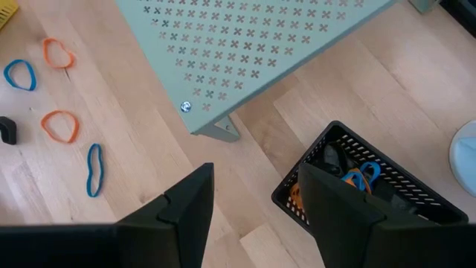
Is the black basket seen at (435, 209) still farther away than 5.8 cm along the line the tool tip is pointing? yes
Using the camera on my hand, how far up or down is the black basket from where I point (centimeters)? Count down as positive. 10.8
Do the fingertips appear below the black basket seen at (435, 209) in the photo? no
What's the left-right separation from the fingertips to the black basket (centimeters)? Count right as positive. 19.7
